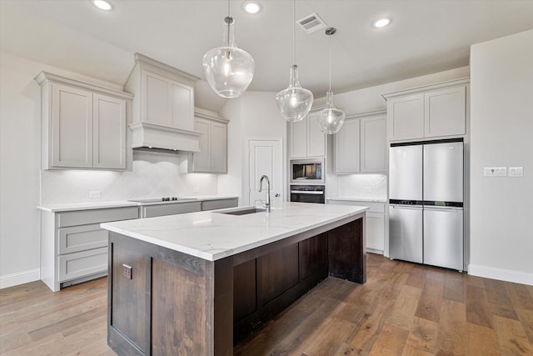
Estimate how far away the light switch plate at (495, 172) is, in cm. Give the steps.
Edge pixels: (483, 171), (507, 171)
Real span ≈ 28.7 cm
Apparent span = 507 - 483 = 24 px
Focal length ≈ 260 px
Distance from the camera = focal length × real span / apparent span = 260 × 28.7 / 24 = 310.9 cm
